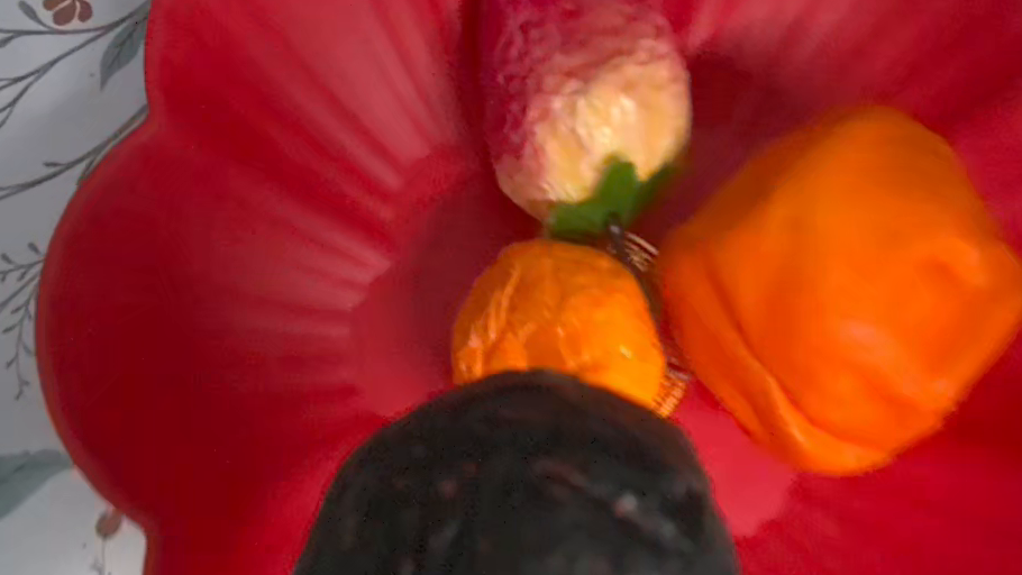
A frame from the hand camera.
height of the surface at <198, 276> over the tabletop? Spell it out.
three centimetres
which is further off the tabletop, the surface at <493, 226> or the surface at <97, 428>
the surface at <97, 428>
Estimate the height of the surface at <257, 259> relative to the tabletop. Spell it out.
two centimetres
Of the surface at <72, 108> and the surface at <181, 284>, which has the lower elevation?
the surface at <72, 108>
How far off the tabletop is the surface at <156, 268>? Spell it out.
four centimetres
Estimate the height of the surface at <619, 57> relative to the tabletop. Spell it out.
five centimetres
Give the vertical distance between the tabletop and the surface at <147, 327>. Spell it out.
four centimetres
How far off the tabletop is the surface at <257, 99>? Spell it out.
three centimetres
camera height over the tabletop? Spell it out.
twenty-one centimetres
